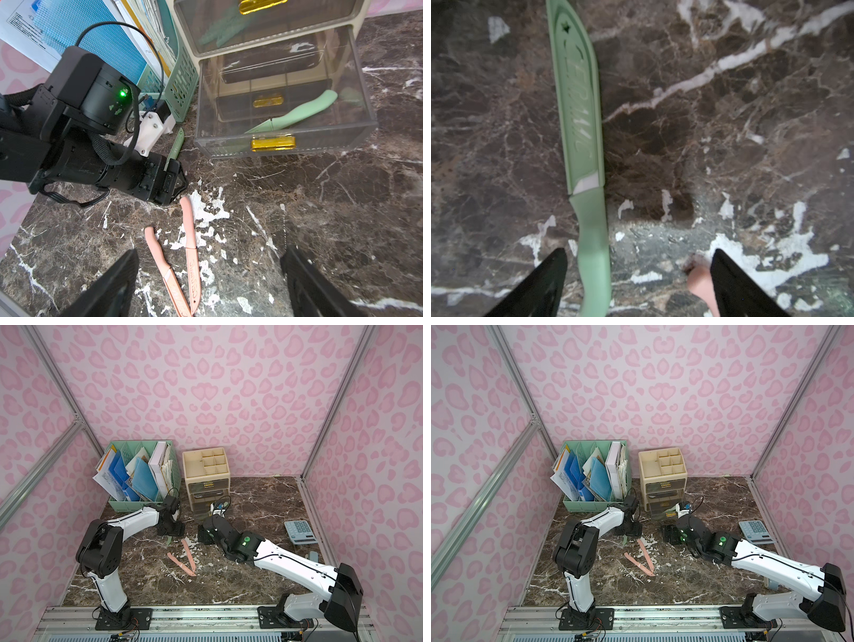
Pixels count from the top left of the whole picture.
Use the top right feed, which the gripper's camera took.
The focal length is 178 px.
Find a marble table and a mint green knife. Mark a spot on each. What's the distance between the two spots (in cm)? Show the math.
Marble table: at (760, 123), depth ~ 9.5 cm
Mint green knife: at (581, 123), depth ~ 8.6 cm
Difference across the image ~ 9.3 cm
Depth difference = 9.5 - 8.6 = 0.9 cm
Total distance = sqrt(difference across the image**2 + depth difference**2) = sqrt(9.3**2 + 0.9**2) = 9.3 cm
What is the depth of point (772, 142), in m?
0.097
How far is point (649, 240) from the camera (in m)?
0.111
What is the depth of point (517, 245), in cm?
10.8
